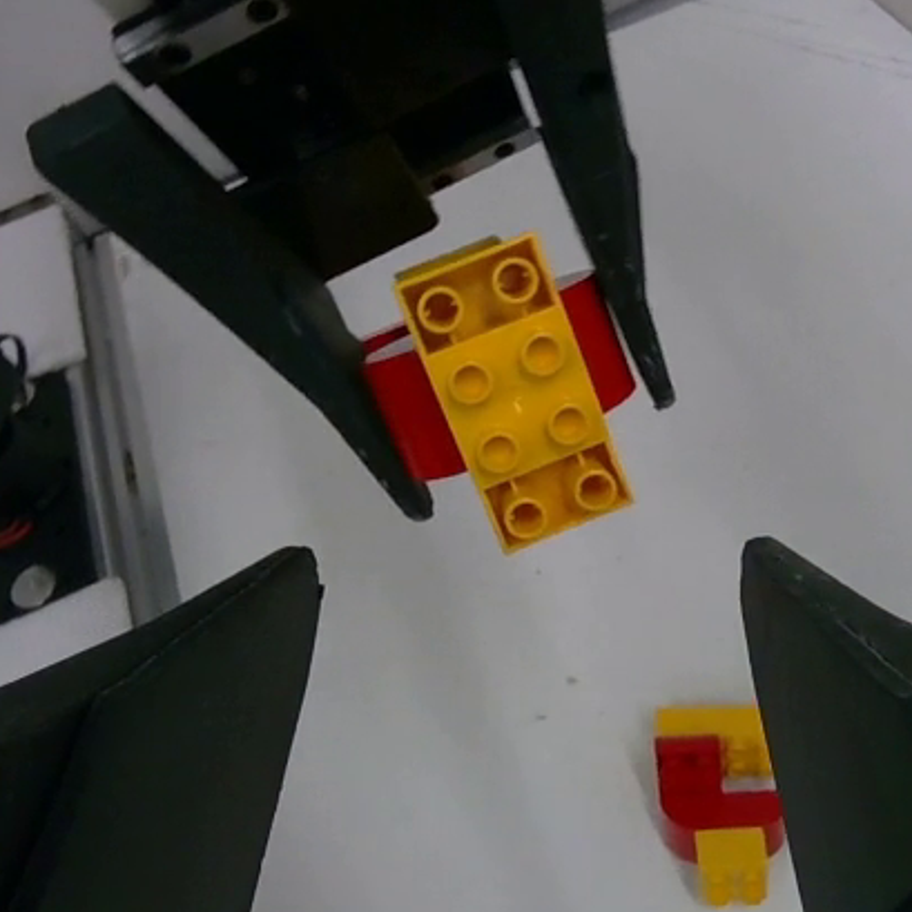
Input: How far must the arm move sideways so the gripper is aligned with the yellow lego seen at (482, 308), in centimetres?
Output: Left 1.1cm
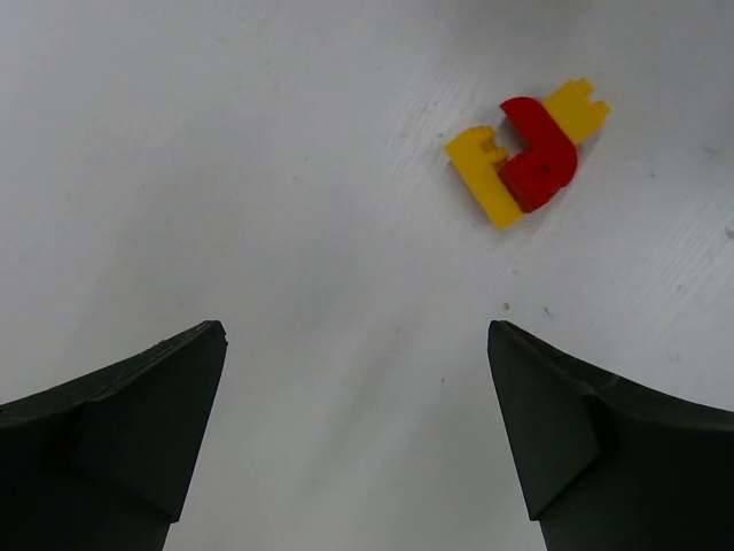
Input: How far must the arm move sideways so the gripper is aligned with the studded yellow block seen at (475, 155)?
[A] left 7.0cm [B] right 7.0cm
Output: B
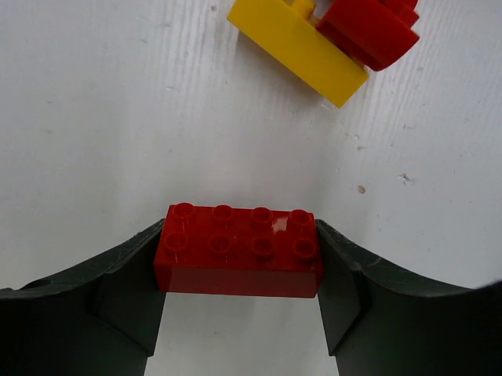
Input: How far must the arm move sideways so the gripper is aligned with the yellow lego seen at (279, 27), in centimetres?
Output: Right 1.7cm
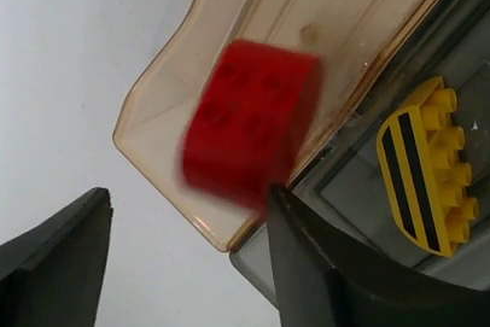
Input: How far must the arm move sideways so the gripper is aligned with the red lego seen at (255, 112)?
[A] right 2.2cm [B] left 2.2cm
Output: A
